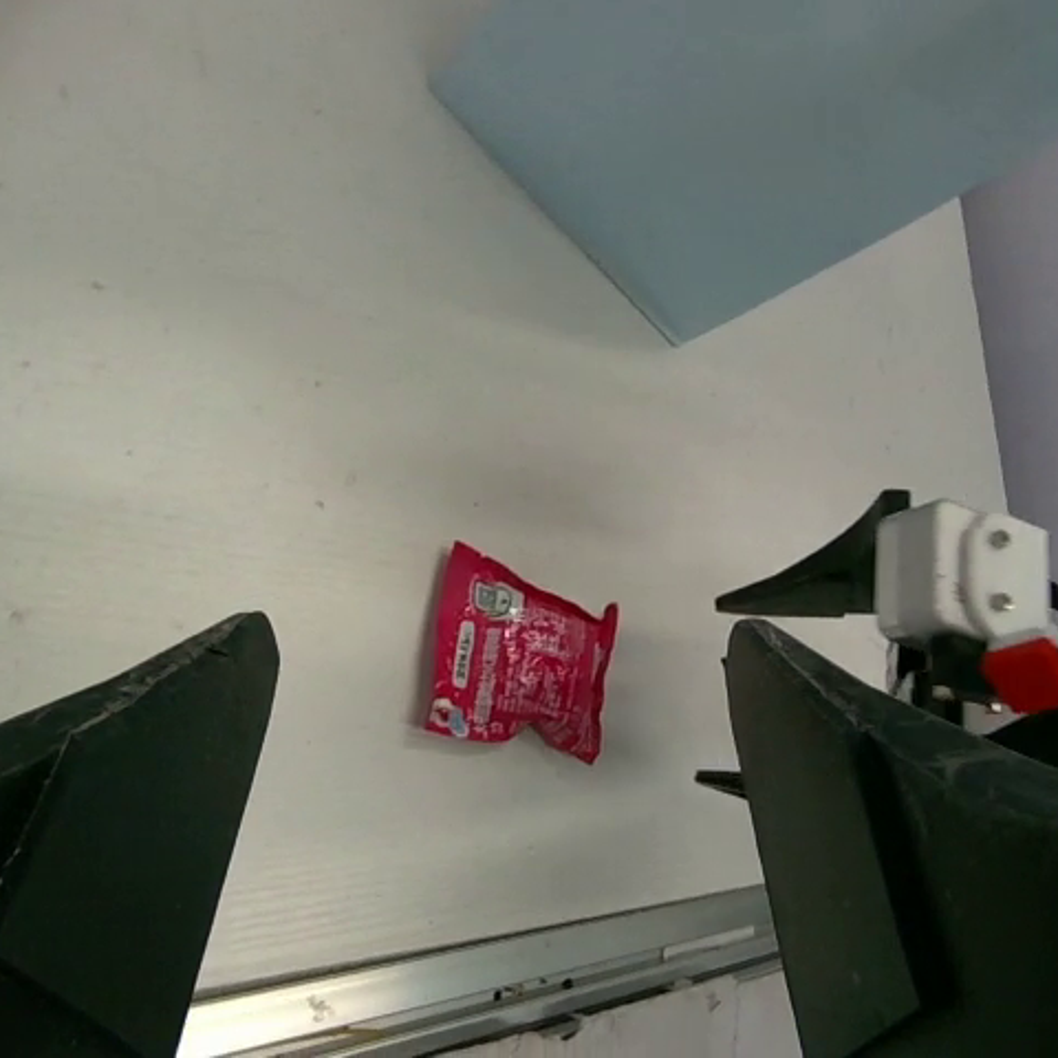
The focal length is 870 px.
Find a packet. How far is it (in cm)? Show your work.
Pixel: (521, 682)
Endpoints: (505, 742), (533, 586)
Span in pixels = √((533 − 505)² + (742 − 586)²) = 158 px
Real span ≈ 7.5 cm
Depth = focal length × real span / span in pixels = 870 × 7.5 / 158 = 41.3 cm
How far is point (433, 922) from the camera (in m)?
0.37
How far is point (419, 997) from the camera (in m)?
0.36
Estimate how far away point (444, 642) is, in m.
0.39
